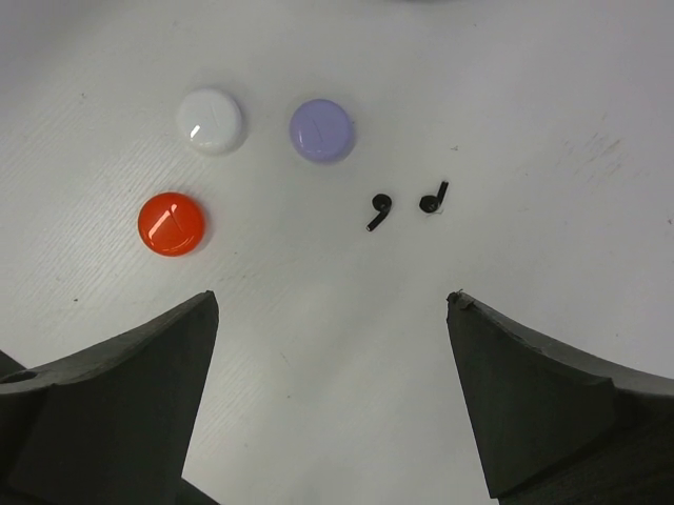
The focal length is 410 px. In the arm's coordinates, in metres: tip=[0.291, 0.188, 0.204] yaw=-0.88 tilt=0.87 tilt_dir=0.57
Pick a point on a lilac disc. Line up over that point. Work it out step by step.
Lilac disc: at (321, 126)
Going straight down, the gripper lands at: (300, 268)
Offset right in the image ≈ 0.015 m
Offset up in the image ≈ 0.111 m
Image right, in the arm's axes = (cos(yaw), sin(yaw)) = (cos(-0.88), sin(-0.88)) = (0.637, -0.771)
Image up, in the arm's axes = (-sin(yaw), cos(yaw)) = (0.771, 0.637)
Move = offset right × image right + offset up × image up = 0.015 × (0.637, -0.771) + 0.111 × (0.771, 0.637) = (0.095, 0.059) m
Target = tip + move = (0.291, 0.188) + (0.095, 0.059) = (0.386, 0.247) m
Distance to move = √(0.095² + 0.059²) = 0.112 m
Lined up before the move (within 0.02 m)? 0.112 ≥ 0.02, so no
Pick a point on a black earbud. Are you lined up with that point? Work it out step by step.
Black earbud: at (382, 202)
Going straight down, the gripper lands at: (300, 268)
Offset right in the image ≈ 0.067 m
Offset up in the image ≈ 0.054 m
Image right, in the arm's axes = (cos(yaw), sin(yaw)) = (cos(-0.88), sin(-0.88)) = (0.637, -0.771)
Image up, in the arm's axes = (-sin(yaw), cos(yaw)) = (0.771, 0.637)
Move = offset right × image right + offset up × image up = 0.067 × (0.637, -0.771) + 0.054 × (0.771, 0.637) = (0.084, -0.017) m
Target = tip + move = (0.291, 0.188) + (0.084, -0.017) = (0.375, 0.171) m
Distance to move = √(0.084² + (-0.017)²) = 0.086 m
Lined up (within 0.02 m)? 0.086 ≥ 0.02, so no
